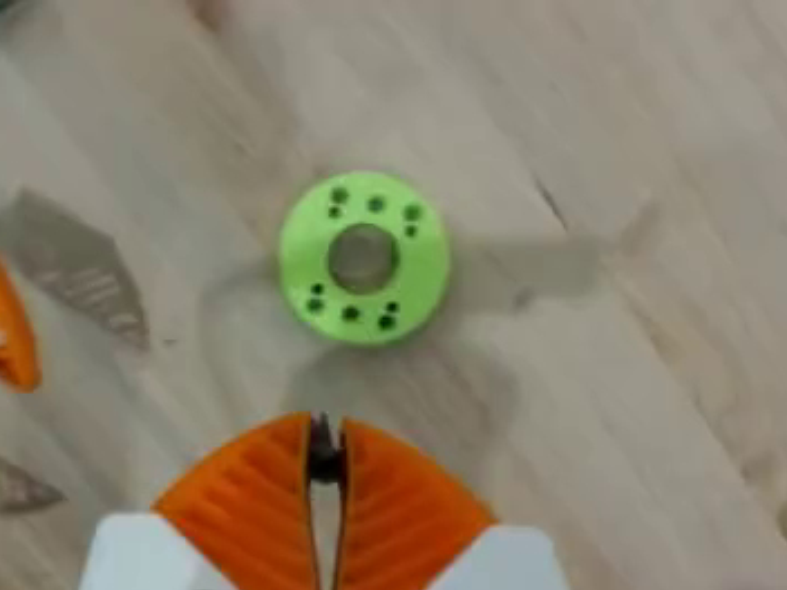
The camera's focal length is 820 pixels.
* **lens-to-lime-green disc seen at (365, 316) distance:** 428 millimetres.
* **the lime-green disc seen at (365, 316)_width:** 86 millimetres.
